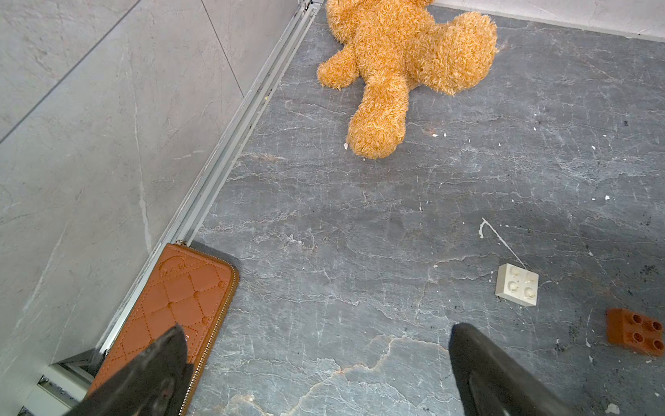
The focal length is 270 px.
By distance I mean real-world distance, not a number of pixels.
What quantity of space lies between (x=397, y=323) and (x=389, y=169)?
0.605 feet

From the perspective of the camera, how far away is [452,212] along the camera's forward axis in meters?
0.349

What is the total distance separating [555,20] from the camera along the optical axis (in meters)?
0.472

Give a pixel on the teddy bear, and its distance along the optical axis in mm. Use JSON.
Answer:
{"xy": [399, 48], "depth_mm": 353}

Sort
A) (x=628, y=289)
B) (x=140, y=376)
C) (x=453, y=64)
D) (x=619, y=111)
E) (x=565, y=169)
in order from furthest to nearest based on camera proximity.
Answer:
(x=619, y=111), (x=565, y=169), (x=628, y=289), (x=453, y=64), (x=140, y=376)

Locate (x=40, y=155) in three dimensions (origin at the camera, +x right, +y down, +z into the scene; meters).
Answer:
(-0.267, -0.045, 0.231)

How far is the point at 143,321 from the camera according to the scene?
0.943 feet

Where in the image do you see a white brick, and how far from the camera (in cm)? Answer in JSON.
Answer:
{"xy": [516, 285], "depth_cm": 29.7}

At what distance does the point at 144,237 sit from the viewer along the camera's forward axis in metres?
0.376

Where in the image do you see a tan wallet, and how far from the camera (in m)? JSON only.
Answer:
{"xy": [175, 296], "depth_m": 0.297}

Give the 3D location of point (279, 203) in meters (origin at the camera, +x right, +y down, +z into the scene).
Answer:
(-0.073, -0.007, 0.365)

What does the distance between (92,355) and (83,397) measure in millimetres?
74

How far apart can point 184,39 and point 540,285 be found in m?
0.512

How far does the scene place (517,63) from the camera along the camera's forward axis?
1.416 feet

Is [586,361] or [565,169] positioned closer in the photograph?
[586,361]

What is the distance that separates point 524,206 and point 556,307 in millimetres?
110

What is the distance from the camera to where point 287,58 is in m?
0.467

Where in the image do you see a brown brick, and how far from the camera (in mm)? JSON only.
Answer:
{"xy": [636, 332], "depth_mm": 275}

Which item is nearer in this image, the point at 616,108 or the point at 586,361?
the point at 586,361

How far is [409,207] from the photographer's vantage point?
35.4 centimetres

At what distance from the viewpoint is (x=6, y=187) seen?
0.712 ft
